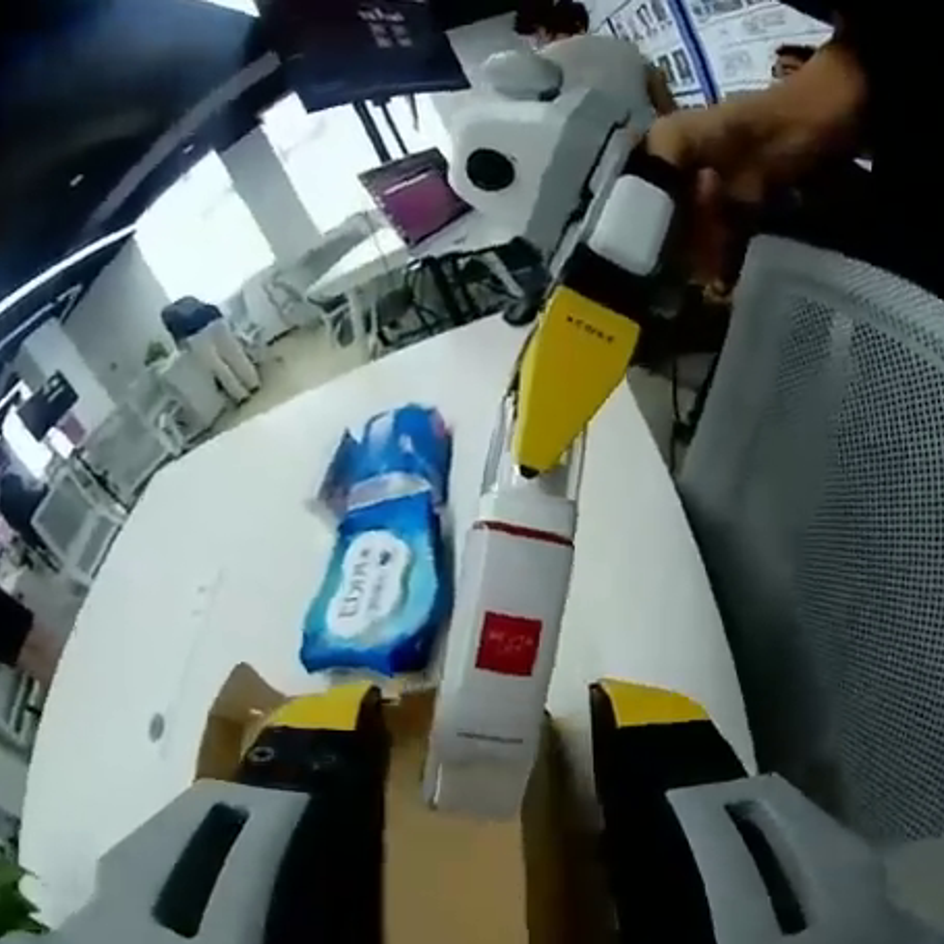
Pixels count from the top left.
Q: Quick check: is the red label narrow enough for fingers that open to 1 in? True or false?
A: true
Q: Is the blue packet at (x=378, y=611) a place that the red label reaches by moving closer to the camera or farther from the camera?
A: farther
